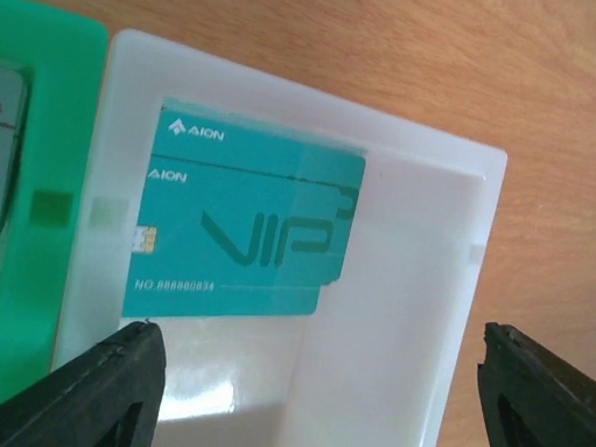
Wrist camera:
Query: If this photo were flipped left-to-right, on which side would the green tray located at column 4, row 307 appear, left or right?
Result: right
Query: Moving the green tray located at column 4, row 307 the greatest distance sideways to touch a side border, which border, left or right, would it touch?
Result: right
